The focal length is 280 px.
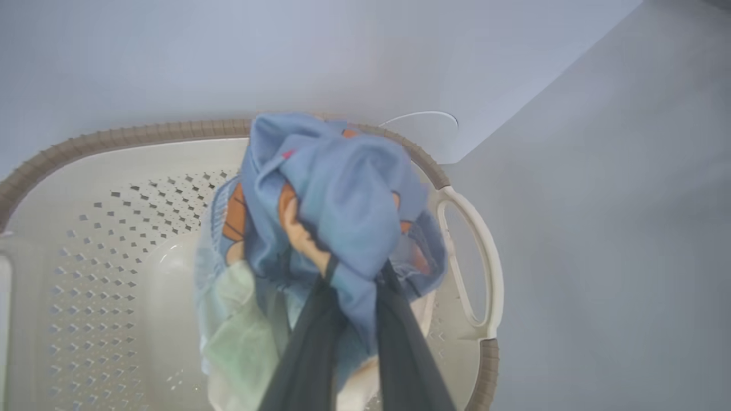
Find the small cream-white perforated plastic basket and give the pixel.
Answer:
(113, 200)

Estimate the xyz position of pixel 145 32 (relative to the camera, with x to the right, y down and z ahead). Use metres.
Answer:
(-0.116, -0.098, 0.137)

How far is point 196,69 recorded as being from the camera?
0.165 meters

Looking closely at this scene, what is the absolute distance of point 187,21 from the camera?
13.6 cm

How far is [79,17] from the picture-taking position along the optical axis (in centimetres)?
12.3

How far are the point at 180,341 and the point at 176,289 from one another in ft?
0.168

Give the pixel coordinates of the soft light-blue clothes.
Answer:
(337,182)

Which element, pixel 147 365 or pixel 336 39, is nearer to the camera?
pixel 336 39

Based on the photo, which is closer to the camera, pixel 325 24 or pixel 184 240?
pixel 325 24

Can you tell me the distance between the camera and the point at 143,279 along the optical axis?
0.260 m

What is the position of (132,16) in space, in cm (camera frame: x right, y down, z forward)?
(-11.6, -10.0, 12.8)

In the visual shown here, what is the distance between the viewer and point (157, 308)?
26.7cm

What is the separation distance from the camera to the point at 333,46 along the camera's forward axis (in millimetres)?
164

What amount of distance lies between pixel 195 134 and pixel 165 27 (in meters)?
0.070

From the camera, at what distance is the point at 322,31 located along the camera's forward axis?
6.07 inches

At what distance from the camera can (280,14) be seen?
5.53 inches

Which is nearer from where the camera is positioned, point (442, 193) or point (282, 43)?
point (282, 43)

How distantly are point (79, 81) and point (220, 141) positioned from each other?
85mm

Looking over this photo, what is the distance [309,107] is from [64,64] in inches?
5.69
